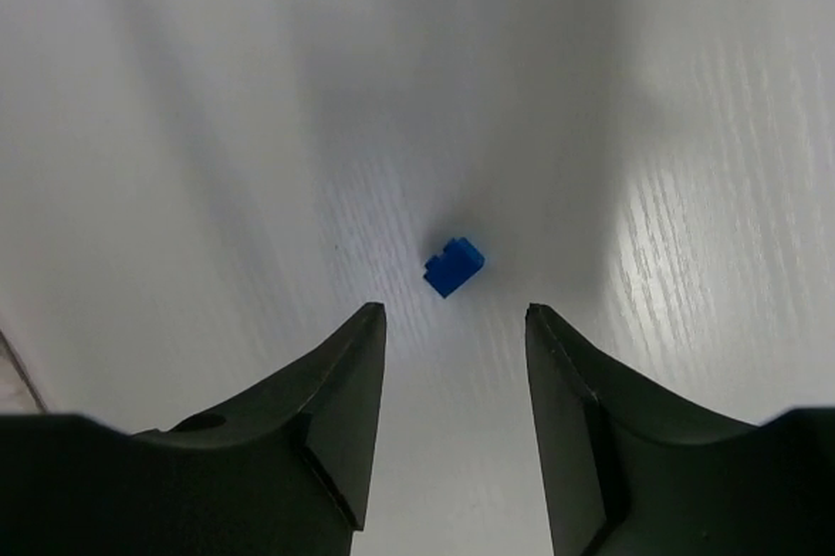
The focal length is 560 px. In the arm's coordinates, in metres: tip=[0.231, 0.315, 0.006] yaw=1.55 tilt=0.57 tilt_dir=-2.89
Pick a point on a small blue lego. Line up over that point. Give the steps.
Small blue lego: at (459, 261)
Where the gripper would land: (464, 288)
Error right in the image ~ -0.001 m
Error up in the image ~ 0.009 m
Image right, in the arm's axes = (cos(yaw), sin(yaw)) = (cos(1.55), sin(1.55)) = (0.021, 1.000)
Image up, in the arm's axes = (-sin(yaw), cos(yaw)) = (-1.000, 0.021)
Move = error right * image right + error up * image up = -0.001 * (0.021, 1.000) + 0.009 * (-1.000, 0.021) = (-0.009, -0.001) m
Goal = tip + move = (0.231, 0.315) + (-0.009, -0.001) = (0.222, 0.314) m
Length of the move = sqrt((-0.009)**2 + (-0.001)**2) = 0.009 m
Already lined up (within 0.02 m)? 0.009 < 0.02, so yes
